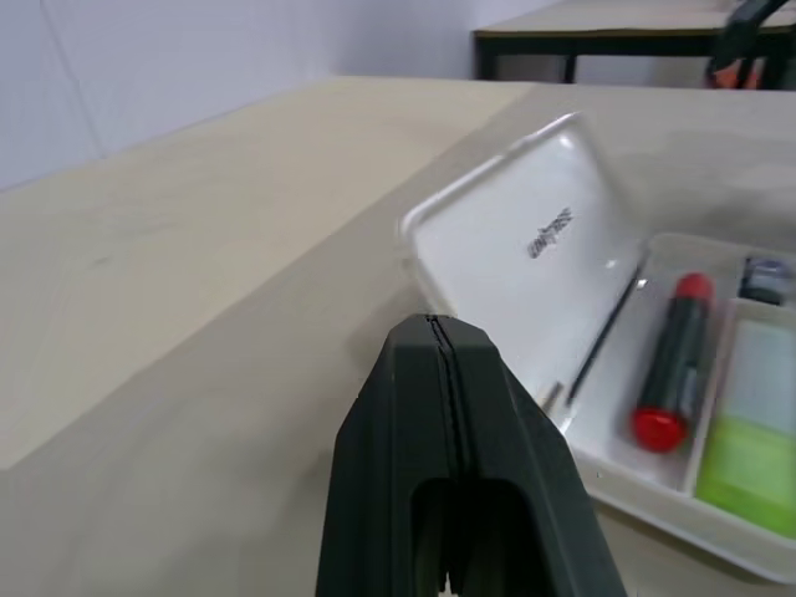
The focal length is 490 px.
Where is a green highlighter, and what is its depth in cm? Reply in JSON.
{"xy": [748, 472], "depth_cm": 15.8}
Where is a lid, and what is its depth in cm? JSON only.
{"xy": [526, 249], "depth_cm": 21.8}
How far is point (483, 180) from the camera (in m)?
0.211
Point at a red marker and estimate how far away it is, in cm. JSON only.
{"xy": [664, 413], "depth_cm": 17.9}
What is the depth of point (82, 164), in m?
0.551
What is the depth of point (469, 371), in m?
0.071
